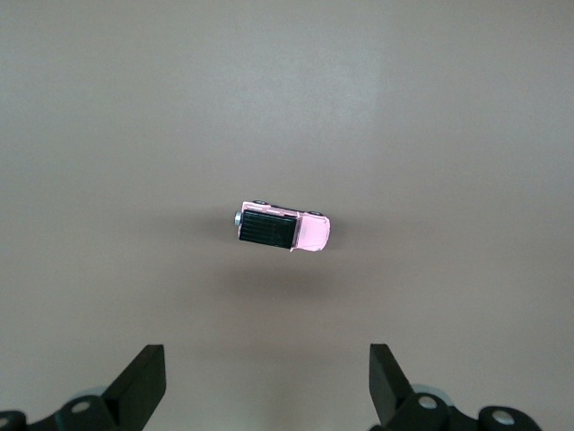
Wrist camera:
From where this photo was taken, how far away is the surface at (33, 361)? [inches] No need to be exact. Answer: 22 in
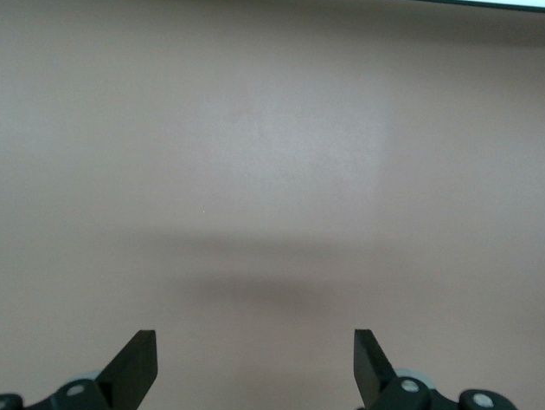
From where this photo was taken, how far away is the surface at (349, 244)? [inches] No need to be exact. Answer: 22 in
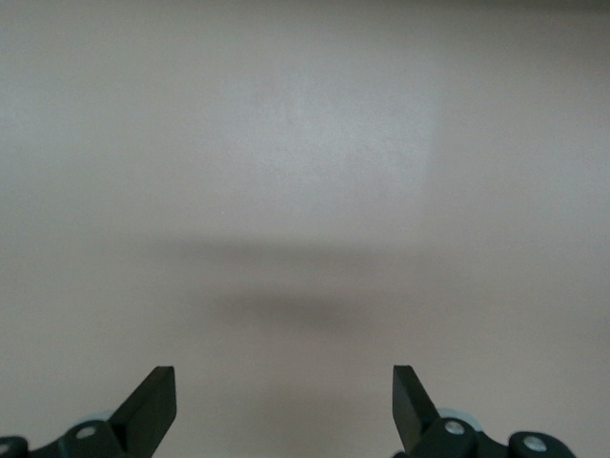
From where this photo was taken, how far away is the surface at (232, 73)? [inches] No need to be exact. Answer: 19 in
